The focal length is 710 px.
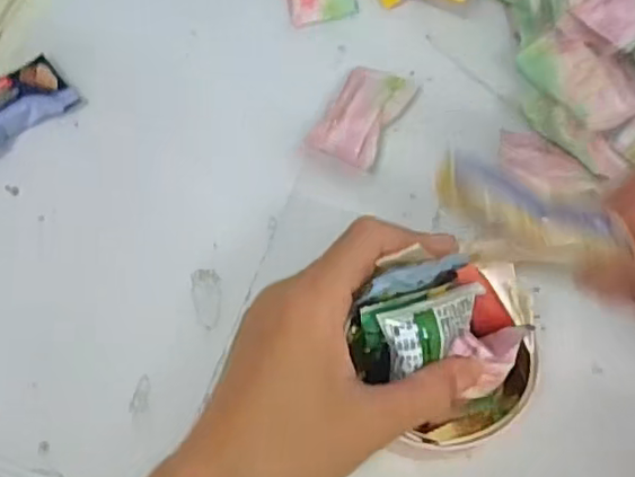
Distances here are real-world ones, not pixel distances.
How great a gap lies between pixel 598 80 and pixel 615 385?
155mm

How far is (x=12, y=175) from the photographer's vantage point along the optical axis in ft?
1.190

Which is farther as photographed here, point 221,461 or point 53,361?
point 53,361

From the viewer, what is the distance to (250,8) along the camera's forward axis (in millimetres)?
408

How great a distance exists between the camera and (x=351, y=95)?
0.372 meters

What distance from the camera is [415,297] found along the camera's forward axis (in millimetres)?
278

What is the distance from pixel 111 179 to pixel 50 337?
3.29 inches

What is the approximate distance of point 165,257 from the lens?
349 millimetres

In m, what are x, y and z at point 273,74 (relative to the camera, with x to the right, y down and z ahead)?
(-0.024, -0.091, 0.391)

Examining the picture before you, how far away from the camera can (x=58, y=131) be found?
0.370 metres

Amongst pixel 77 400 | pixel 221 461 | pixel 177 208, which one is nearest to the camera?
pixel 221 461

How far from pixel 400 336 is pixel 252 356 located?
5.8 cm

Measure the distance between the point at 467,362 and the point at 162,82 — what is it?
0.724 feet

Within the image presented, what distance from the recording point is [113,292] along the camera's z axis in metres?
0.346

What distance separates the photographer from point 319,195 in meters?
0.364

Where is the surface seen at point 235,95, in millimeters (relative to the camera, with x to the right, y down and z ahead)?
(-45, -78, 385)

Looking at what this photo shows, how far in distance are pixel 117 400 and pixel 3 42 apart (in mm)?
213

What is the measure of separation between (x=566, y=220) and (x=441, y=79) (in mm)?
180

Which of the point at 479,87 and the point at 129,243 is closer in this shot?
the point at 129,243

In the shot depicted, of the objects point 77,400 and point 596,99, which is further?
point 596,99

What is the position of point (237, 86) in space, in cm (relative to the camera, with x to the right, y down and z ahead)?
(-4.4, -8.4, 38.7)

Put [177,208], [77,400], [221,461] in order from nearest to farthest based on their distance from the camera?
[221,461], [77,400], [177,208]

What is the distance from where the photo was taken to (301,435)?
254 mm
